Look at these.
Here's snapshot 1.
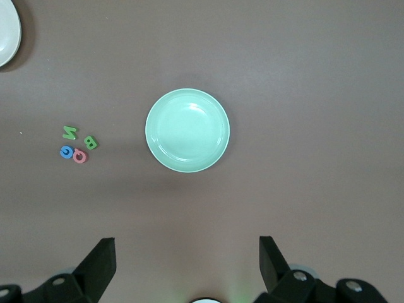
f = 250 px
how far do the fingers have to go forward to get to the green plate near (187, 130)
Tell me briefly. Roughly 17.4 inches ahead of the tips.
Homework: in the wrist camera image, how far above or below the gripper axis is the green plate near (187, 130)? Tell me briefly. Moving 2.5 inches up aligns it.
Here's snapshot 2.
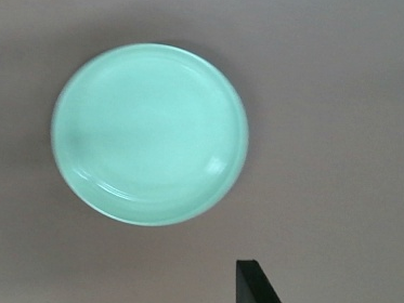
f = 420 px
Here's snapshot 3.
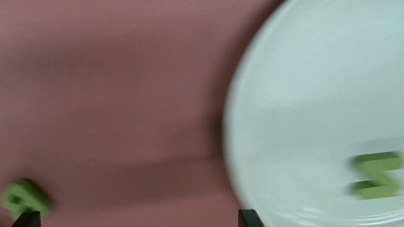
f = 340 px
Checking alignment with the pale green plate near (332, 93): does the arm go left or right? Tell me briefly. Going by the photo, right.
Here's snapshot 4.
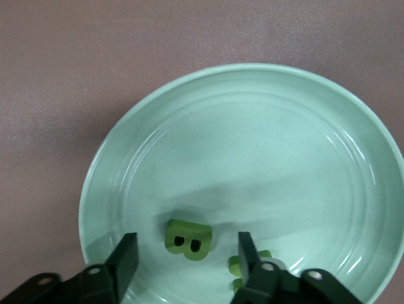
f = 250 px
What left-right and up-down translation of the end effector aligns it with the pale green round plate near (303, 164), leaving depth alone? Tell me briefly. 3.0 inches to the right and 2.1 inches up should do it.
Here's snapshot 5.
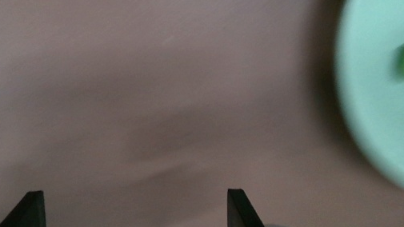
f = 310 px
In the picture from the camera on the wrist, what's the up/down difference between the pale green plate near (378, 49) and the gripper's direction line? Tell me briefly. Target offset 3.0 inches up.
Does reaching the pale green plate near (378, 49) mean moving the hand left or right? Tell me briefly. It's right for the pale green plate near (378, 49).
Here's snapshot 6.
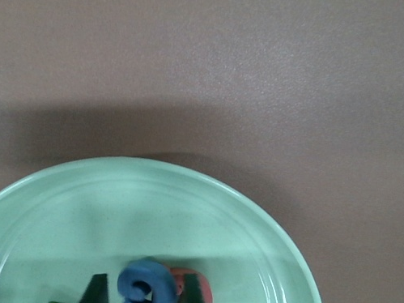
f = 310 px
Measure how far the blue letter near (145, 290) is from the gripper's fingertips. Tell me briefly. Looks like 0.4 inches.
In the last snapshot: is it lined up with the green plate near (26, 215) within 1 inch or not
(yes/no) no
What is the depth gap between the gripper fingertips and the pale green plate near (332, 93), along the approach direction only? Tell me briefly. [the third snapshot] About 2.1 inches, forward only.
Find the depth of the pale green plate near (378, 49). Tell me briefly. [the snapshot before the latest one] The camera is 7.4 inches from the pale green plate near (378, 49).
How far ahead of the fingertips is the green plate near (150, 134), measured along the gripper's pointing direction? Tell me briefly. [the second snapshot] About 11.5 inches, forward only.
